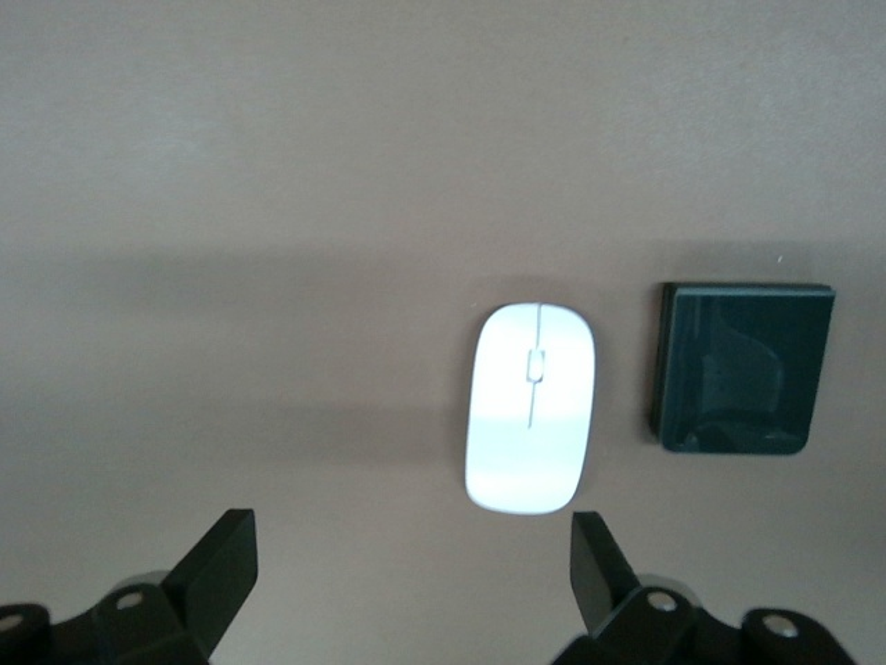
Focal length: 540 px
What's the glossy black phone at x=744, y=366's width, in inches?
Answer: 2.9
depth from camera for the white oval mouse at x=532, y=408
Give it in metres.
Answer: 0.251
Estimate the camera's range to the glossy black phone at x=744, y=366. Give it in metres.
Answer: 0.249
